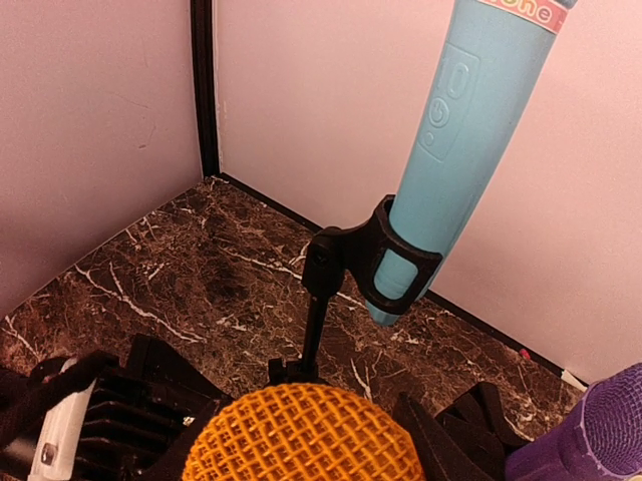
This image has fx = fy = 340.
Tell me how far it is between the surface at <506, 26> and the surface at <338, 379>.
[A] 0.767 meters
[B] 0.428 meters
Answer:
B
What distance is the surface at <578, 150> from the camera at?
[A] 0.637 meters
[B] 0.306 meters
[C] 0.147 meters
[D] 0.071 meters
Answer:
B
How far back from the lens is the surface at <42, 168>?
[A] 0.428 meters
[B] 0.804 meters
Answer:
A
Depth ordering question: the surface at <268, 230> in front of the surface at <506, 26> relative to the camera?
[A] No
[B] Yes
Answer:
A
